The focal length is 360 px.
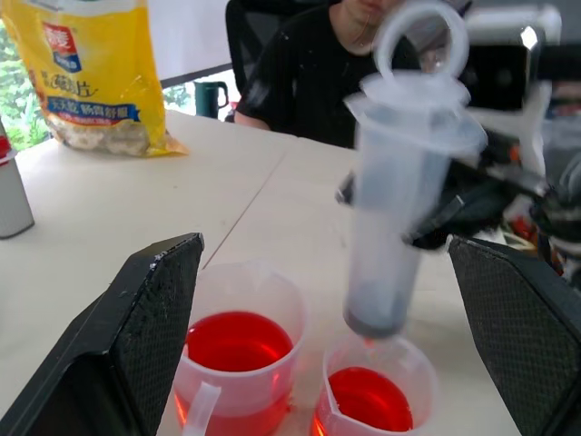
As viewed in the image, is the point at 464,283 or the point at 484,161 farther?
the point at 484,161

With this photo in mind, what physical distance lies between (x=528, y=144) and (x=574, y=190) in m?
0.111

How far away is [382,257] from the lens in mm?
178

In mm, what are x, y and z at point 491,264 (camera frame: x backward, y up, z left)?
(-81, -10, -46)

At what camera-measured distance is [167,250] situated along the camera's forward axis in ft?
0.267

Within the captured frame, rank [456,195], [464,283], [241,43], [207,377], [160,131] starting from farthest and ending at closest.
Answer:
[241,43] → [160,131] → [207,377] → [456,195] → [464,283]

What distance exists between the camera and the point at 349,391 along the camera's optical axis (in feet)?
0.873

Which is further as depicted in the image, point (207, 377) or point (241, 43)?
point (241, 43)

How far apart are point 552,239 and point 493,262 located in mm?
312

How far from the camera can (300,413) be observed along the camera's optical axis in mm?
286

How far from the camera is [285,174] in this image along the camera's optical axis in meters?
0.604

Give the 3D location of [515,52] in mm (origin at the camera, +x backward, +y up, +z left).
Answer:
(-165, 80, -106)

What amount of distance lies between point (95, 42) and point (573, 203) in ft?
1.810

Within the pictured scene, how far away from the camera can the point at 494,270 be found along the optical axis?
0.080 metres

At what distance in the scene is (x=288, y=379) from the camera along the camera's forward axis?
0.746 ft

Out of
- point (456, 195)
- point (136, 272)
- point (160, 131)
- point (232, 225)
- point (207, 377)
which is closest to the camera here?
point (136, 272)

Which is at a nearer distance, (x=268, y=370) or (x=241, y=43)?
(x=268, y=370)

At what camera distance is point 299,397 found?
29.7cm

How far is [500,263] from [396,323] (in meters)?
0.149

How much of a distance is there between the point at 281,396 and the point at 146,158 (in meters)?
0.467

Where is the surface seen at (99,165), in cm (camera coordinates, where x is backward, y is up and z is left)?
(-54.2, 8.5, 28.8)

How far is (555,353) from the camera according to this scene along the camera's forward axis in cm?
6.2

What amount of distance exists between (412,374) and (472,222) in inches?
5.44
